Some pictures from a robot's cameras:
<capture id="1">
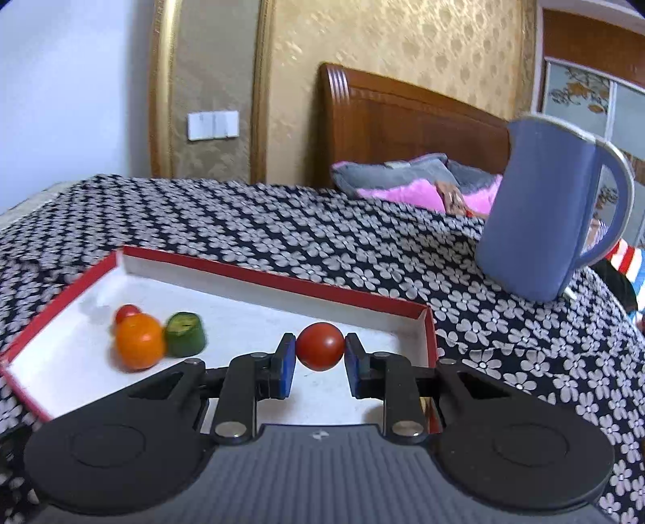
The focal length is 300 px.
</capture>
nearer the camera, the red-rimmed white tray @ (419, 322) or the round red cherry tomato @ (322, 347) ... the round red cherry tomato
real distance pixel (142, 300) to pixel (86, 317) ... 0.065 m
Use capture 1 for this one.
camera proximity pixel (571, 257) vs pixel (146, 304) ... pixel (146, 304)
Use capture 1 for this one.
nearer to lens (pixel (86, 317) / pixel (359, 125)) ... pixel (86, 317)
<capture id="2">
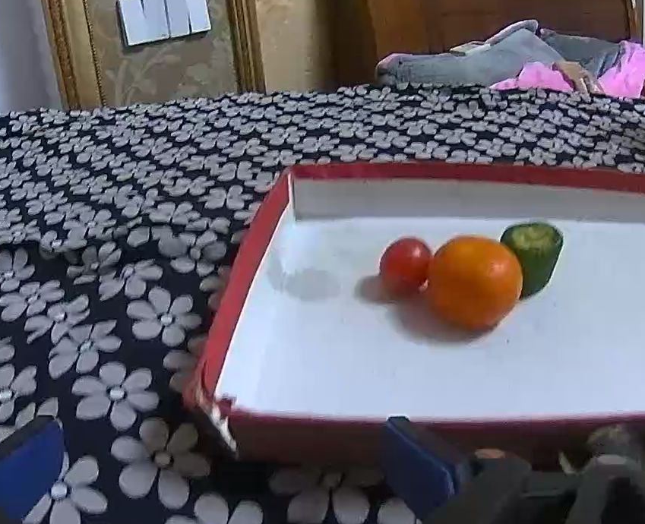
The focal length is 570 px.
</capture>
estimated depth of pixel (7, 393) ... 0.219 m
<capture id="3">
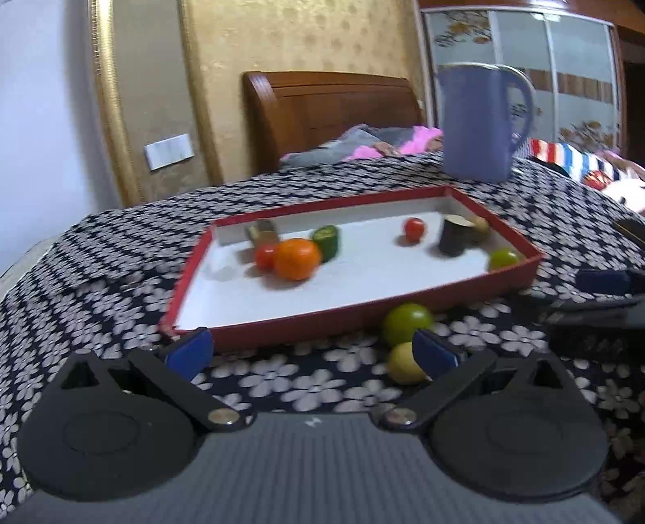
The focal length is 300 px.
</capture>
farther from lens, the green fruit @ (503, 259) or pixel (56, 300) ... pixel (56, 300)
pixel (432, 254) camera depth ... 0.302 m
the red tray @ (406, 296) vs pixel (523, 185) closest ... the red tray @ (406, 296)
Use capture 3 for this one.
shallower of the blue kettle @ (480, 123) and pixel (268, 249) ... pixel (268, 249)
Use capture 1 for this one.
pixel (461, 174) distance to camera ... 1.395 m
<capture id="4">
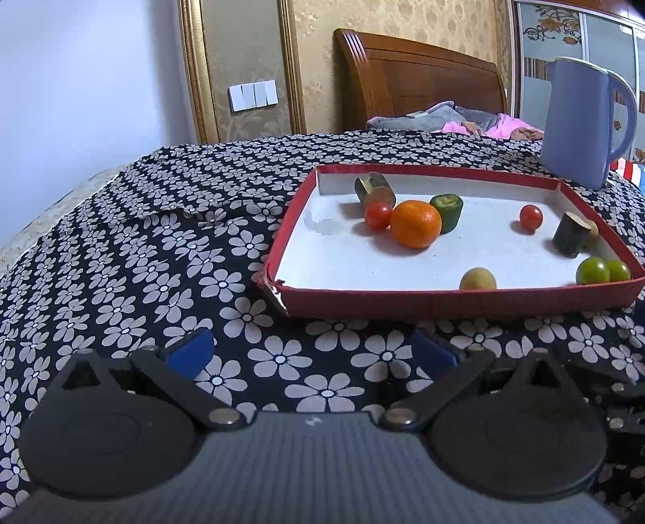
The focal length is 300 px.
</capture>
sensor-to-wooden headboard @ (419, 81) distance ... 1.266 m
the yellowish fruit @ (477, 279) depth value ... 0.173 m
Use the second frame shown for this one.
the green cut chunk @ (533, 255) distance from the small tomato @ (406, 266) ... 0.063 m
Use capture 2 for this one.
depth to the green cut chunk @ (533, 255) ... 0.259 m
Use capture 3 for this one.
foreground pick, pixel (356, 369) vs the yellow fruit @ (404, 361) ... the yellow fruit @ (404, 361)
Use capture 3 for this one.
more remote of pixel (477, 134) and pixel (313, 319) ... pixel (477, 134)
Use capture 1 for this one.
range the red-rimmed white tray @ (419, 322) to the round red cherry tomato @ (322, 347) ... 0.137 m
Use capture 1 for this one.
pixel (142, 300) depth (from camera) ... 0.258 m
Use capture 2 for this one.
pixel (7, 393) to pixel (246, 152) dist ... 0.307 m
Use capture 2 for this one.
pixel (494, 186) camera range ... 0.329 m
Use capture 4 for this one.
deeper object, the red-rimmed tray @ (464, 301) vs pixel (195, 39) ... pixel (195, 39)
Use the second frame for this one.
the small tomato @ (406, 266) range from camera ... 0.269 m
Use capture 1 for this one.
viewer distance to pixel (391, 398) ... 0.070 m
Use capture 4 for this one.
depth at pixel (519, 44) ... 2.079 m
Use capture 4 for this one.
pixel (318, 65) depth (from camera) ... 1.030 m
